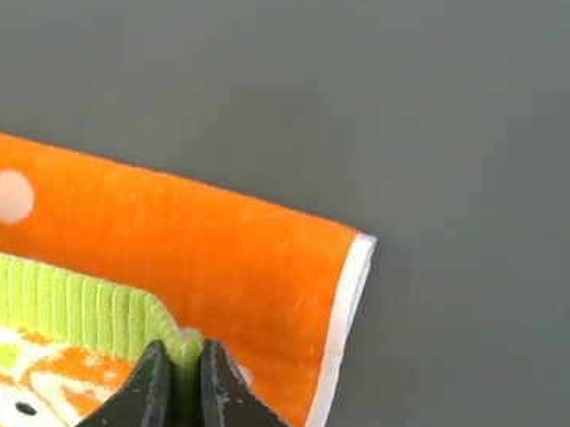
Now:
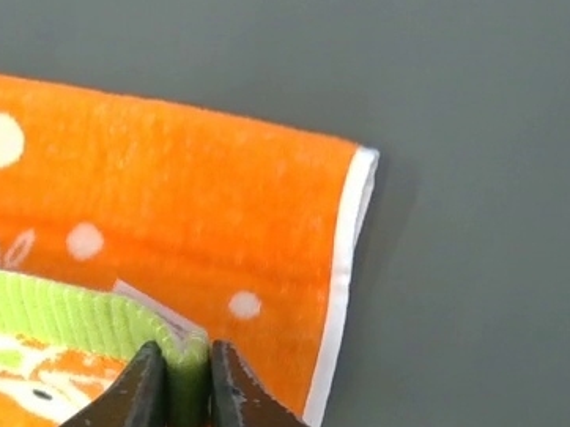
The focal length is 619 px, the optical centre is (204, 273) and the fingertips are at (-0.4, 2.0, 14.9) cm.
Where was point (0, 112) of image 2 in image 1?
[13, 171]
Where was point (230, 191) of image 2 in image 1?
[231, 267]
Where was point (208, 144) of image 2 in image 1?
[214, 219]
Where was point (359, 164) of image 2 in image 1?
[357, 249]
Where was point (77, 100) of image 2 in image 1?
[90, 166]
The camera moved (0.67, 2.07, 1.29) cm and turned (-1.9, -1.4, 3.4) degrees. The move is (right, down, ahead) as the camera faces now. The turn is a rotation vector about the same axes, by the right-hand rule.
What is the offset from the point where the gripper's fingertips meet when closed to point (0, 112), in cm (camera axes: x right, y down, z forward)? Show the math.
Match in image 1: (13, 171)
Lens distortion: small
With the camera's turn undone = (13, 171) rotated by (1.9, 1.4, -3.4) degrees = (22, 162)
Parallax in y = 162 - 112 = 50 px
Pixels from centre = 162 - 273 = -111 px
Depth = (focal length · move down - pixels from centre · move ahead) / parallax = (619 · 2.07 - (-111) · 1.29) / 50 = (1281.33 - (-143.19)) / 50 = 1424.52 / 50 = 28.5 cm
Right of the camera = (x - centre x) · depth / focal length = (0 - 204) · 28.5 / 619 = -9.4 cm
Down from the camera = (y - centre y) · depth / focal length = (112 - 273) · 28.5 / 619 = -7.4 cm
From the fingertips = (right, down, depth) - fingertips = (-9.4, -7.4, 28.5) - (-0.4, 2.0, 14.9) = (-9.0, -9.4, 13.6) cm
Is that point where the fingertips would close? no
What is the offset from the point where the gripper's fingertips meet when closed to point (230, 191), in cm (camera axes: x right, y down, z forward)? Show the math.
Match in image 1: (231, 267)
Lens distortion: small
With the camera's turn undone = (231, 267) rotated by (1.9, 1.4, -3.4) degrees = (245, 244)
Parallax in y = 244 - 191 = 53 px
Pixels from centre = 244 - 273 = -29 px
Depth = (focal length · move down - pixels from centre · move ahead) / parallax = (619 · 2.07 - (-29) · 1.29) / 53 = (1281.33 - (-37.41)) / 53 = 1318.74 / 53 = 24.9 cm
Right of the camera = (x - centre x) · depth / focal length = (230 - 204) · 24.9 / 619 = 1.0 cm
Down from the camera = (y - centre y) · depth / focal length = (191 - 273) · 24.9 / 619 = -3.3 cm
From the fingertips = (right, down, depth) - fingertips = (1.0, -3.3, 24.9) - (-0.4, 2.0, 14.9) = (1.4, -5.3, 10.0) cm
Is that point where the fingertips would close? no
